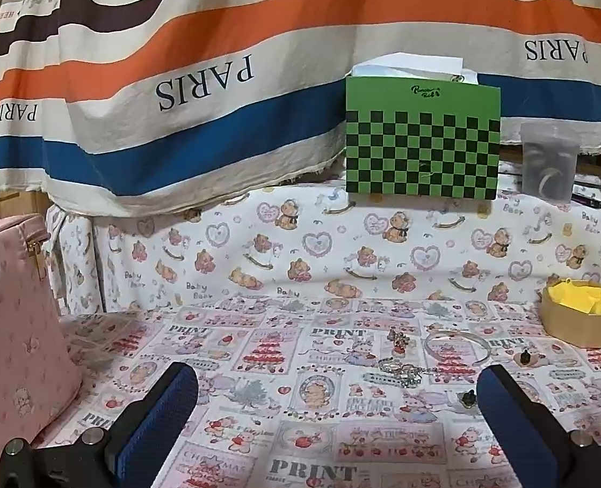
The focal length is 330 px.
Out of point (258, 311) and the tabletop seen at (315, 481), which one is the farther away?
Point (258, 311) is further away.

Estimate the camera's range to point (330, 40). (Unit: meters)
It's 0.361 meters away.

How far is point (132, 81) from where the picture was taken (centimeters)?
That's 32.0 centimeters.

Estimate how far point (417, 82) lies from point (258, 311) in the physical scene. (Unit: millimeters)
322 millimeters or so.

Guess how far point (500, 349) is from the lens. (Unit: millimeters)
I'd estimate 276 millimeters.

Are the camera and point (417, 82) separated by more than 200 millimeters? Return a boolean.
True

